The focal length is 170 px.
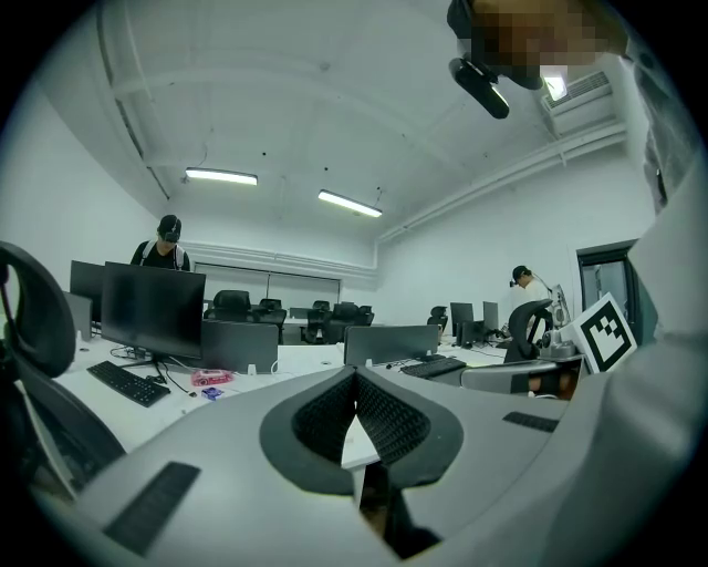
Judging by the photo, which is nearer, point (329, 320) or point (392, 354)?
point (392, 354)

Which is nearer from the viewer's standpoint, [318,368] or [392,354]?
[318,368]

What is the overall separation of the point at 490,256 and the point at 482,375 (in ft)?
8.889

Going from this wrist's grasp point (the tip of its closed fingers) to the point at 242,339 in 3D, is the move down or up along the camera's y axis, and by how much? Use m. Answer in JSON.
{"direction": "down", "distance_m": 0.199}

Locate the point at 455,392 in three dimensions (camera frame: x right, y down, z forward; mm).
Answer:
(48, 50, 63)

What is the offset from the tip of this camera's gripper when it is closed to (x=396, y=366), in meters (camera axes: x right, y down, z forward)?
(0.270, 0.449, 0.863)

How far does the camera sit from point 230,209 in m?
2.880

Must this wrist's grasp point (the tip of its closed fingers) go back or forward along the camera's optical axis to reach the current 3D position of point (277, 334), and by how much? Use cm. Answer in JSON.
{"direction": "forward", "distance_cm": 65.4}

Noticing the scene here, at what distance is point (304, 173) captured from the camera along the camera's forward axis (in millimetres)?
2609

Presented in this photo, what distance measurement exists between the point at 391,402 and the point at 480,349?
5.762ft

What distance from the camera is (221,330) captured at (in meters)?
0.651

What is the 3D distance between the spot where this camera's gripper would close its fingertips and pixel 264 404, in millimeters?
69

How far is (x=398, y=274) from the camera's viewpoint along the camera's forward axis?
3.662 meters

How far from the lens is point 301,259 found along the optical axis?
338.8 centimetres

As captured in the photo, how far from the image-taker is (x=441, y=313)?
2260 millimetres

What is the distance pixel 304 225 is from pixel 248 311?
2.754 m

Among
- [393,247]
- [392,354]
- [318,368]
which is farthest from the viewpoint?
[393,247]

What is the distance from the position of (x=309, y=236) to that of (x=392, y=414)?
3.861 meters

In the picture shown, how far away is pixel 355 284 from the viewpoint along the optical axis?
436.5cm

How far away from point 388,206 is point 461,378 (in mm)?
3830

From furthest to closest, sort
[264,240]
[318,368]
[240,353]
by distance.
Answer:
[264,240], [318,368], [240,353]

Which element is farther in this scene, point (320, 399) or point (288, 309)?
point (288, 309)

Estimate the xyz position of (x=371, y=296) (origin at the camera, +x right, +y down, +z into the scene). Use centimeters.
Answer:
(50.7, 26.8, 446.8)

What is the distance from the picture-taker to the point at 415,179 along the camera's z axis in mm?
2627

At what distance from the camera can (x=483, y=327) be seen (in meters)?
1.355

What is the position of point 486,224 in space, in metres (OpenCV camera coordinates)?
(2.060, -0.959, 2.075)

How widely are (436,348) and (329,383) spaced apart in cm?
138.0
